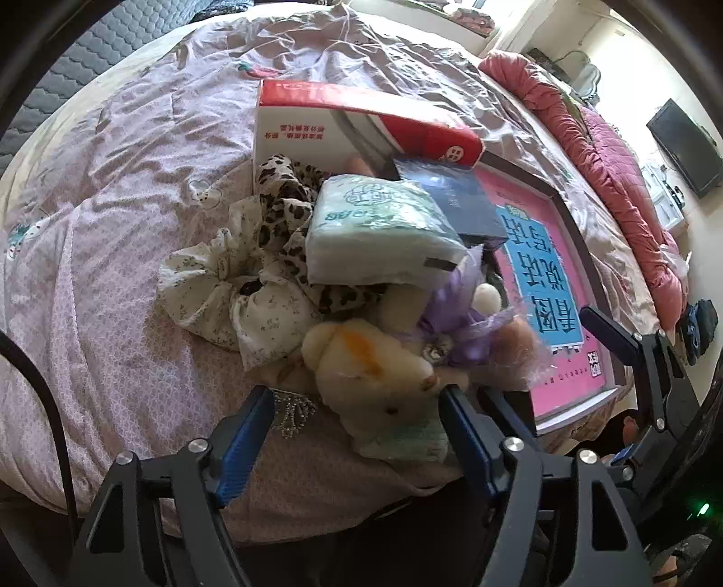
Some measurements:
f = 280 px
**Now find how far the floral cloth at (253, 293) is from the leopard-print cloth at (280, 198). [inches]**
around 1.8 in

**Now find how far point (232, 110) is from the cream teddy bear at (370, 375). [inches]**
around 12.3 in

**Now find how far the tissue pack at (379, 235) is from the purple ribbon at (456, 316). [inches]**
around 1.9 in

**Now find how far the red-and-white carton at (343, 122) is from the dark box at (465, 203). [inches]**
around 3.9 in

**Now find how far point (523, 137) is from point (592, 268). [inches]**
around 14.8 in

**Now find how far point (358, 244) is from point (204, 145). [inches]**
around 8.7 in

